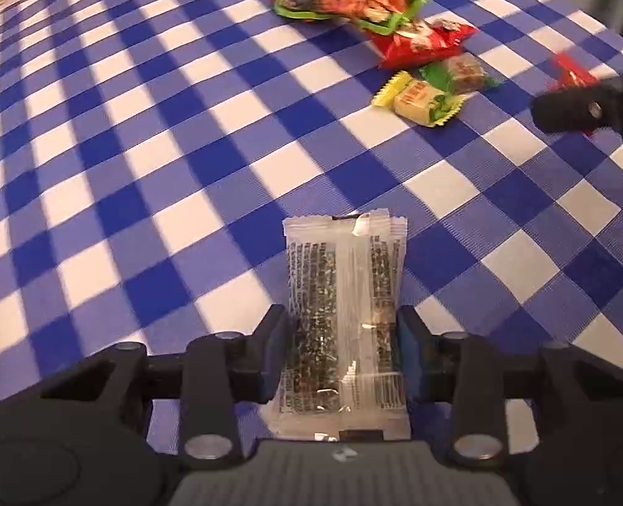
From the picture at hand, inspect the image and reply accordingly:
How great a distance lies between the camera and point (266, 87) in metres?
0.269

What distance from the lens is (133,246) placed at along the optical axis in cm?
21.5

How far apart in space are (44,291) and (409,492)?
8.26 inches

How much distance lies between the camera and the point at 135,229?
22.0 centimetres

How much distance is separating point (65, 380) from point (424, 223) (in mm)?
169

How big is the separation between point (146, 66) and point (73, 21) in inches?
5.44

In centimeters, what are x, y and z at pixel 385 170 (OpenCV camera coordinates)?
(3.7, -4.1, 22.8)

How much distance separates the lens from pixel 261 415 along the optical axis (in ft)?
0.529

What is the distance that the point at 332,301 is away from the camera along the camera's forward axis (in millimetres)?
158

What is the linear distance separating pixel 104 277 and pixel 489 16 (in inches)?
12.63

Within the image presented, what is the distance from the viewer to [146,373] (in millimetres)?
93

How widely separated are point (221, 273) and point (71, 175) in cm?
12.0

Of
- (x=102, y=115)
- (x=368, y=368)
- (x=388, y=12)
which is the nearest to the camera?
(x=368, y=368)

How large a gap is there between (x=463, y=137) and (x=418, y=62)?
5.9cm

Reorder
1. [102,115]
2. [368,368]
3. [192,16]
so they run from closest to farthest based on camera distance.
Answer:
[368,368] < [102,115] < [192,16]

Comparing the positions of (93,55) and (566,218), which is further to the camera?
(93,55)

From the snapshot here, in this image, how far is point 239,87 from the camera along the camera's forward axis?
0.889 feet

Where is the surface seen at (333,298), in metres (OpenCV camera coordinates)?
(0.007, 0.016, 0.158)

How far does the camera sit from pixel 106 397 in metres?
0.075

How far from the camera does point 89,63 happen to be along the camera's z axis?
302mm

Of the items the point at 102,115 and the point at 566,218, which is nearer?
the point at 566,218

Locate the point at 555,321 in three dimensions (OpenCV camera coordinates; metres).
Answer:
(0.104, 0.032, 0.177)

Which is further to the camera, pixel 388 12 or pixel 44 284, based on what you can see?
pixel 388 12
